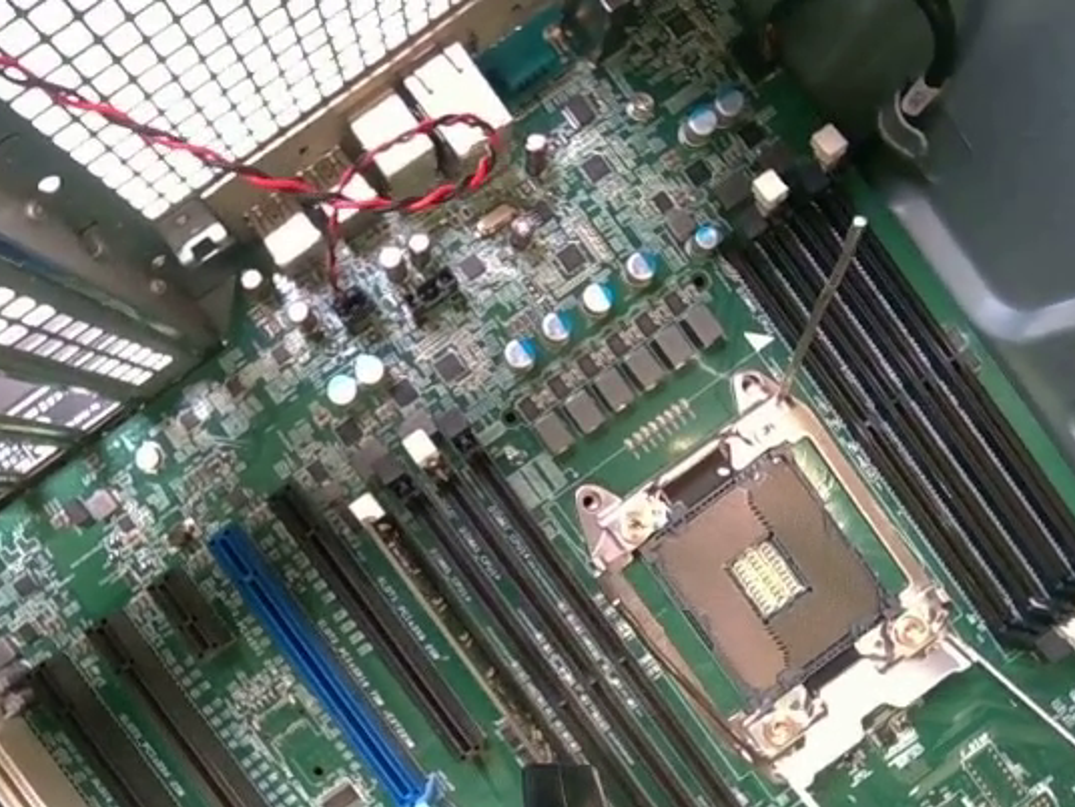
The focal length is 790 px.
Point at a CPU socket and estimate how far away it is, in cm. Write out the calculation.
Location: (777, 573)
Edges: (680, 459), (869, 721)
Span in pixels = √((869 − 680)² + (721 − 459)²) = 323 px
Physical span ≈ 8.9 cm
Distance from the camera = focal length × physical span ÷ span in pixels = 790 × 8.9 ÷ 323 = 21.8 cm
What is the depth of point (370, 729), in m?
0.21
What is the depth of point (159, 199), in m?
0.18
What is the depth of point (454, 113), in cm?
19.5
